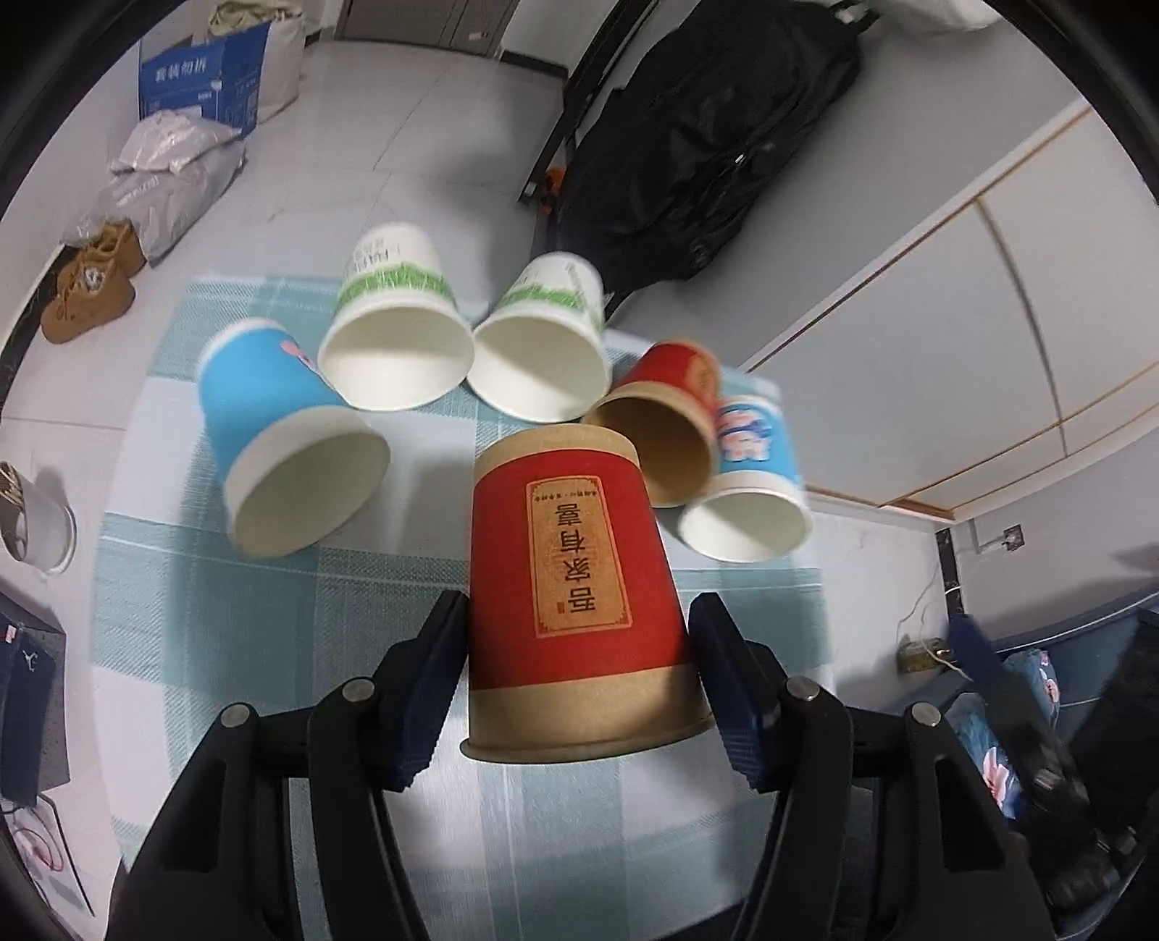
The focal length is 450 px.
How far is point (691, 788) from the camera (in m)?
0.201
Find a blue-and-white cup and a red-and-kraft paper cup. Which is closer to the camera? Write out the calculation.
Blue-and-white cup: at (299, 459), depth ~ 12.5 cm
Red-and-kraft paper cup: at (581, 668), depth ~ 9.1 cm
Depths: 9.1 < 12.5
Closer to the camera: red-and-kraft paper cup
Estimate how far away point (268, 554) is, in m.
0.144
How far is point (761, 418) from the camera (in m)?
0.243
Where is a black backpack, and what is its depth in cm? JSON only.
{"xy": [674, 187], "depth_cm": 36.6}
